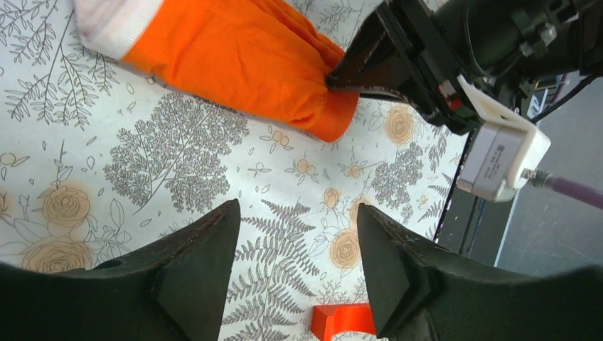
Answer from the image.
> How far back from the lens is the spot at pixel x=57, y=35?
approximately 20.4 centimetres
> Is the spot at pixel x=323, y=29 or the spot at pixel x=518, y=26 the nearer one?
the spot at pixel x=518, y=26
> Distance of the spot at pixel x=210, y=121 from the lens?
approximately 25.0 centimetres
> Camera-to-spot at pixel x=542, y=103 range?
approximately 46.5 centimetres
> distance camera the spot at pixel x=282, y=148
approximately 27.9 centimetres
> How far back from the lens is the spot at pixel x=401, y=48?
approximately 20.6 centimetres
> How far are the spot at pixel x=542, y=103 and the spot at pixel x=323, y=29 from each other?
approximately 39.0 centimetres
